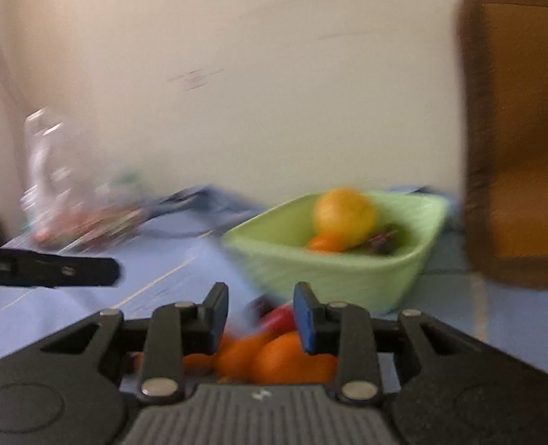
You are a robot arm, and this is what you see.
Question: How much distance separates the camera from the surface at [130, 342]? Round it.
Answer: 8 cm

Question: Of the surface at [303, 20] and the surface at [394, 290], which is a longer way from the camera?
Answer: the surface at [303, 20]

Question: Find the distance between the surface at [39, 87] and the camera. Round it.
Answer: 61 cm

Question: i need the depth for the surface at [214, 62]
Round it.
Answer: 43 cm

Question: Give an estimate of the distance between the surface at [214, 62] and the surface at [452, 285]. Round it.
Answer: 40 cm

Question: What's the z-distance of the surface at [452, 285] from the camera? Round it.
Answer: 26 cm

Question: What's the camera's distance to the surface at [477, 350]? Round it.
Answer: 7 cm

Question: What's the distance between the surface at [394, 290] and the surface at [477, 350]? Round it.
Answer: 17 cm

